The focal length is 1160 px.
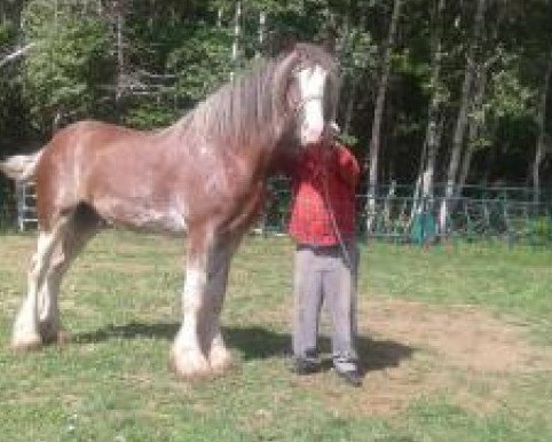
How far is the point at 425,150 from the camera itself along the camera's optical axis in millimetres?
27274

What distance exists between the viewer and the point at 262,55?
2261 cm

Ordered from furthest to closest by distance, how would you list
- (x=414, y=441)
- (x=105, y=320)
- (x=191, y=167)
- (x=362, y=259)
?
(x=362, y=259)
(x=105, y=320)
(x=191, y=167)
(x=414, y=441)

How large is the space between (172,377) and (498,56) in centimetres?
1848

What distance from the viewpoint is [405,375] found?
337 inches

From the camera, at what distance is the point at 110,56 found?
24.1 metres

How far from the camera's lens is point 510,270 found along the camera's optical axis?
16.5 metres

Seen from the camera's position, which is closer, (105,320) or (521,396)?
(521,396)

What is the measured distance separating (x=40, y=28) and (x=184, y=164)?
15.7 m

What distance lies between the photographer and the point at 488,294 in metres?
13.5

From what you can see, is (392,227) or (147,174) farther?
(392,227)

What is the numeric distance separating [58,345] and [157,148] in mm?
1774

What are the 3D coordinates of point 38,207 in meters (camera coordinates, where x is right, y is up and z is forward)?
(-1.85, 0.10, 8.99)

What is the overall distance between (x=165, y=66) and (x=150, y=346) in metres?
17.0

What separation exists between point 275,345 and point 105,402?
2.35 m

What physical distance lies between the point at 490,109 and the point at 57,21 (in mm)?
9247

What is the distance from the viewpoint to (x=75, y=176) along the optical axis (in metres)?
8.72

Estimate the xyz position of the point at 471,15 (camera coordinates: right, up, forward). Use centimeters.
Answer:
(459, 483, 2733)

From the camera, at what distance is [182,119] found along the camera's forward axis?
8.42 m

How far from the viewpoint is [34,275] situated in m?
8.89

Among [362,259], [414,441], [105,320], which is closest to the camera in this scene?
[414,441]

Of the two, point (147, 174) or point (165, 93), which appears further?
point (165, 93)

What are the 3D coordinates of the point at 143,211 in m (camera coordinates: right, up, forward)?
(-0.96, 0.07, 8.39)
